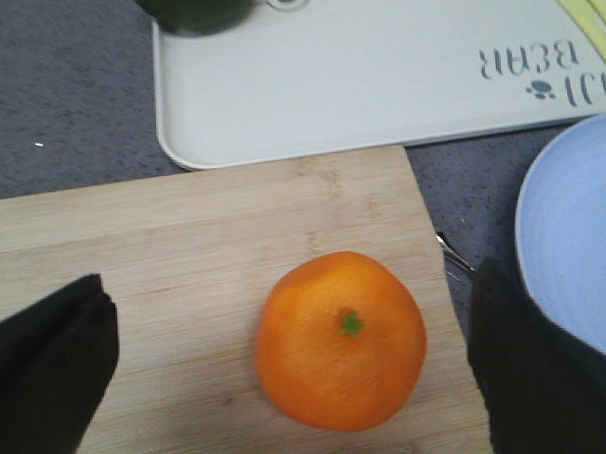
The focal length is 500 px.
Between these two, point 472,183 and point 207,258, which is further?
point 472,183

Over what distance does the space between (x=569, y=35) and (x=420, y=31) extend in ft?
0.389

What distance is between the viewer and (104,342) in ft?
0.311

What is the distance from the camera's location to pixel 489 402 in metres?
0.095

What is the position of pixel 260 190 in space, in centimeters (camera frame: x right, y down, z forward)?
(-2.5, -2.1, 29.4)

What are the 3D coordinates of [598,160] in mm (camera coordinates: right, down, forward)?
(190, -43, 321)

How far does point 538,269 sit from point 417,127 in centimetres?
12.0

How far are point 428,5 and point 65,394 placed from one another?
1.351 ft

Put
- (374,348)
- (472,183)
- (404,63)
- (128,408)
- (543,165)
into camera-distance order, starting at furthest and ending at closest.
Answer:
(404,63) > (472,183) > (543,165) > (128,408) > (374,348)

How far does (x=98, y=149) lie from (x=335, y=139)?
155mm

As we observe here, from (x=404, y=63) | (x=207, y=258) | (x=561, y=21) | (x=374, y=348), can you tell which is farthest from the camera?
(x=561, y=21)

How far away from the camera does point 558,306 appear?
0.274 m

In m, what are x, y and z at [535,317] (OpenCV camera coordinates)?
(0.039, 0.015, 0.084)

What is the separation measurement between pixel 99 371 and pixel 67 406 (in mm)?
10

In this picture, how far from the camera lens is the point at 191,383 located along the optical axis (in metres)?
0.241

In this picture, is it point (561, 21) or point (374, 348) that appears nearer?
point (374, 348)

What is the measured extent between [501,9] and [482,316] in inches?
15.19

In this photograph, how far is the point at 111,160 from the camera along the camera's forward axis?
0.320m

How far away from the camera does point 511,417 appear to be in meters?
0.087

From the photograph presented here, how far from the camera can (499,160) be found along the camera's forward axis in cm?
33.2

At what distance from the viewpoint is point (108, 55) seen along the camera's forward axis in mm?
369

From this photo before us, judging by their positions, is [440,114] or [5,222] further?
[440,114]

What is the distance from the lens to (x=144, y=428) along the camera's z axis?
0.759 ft
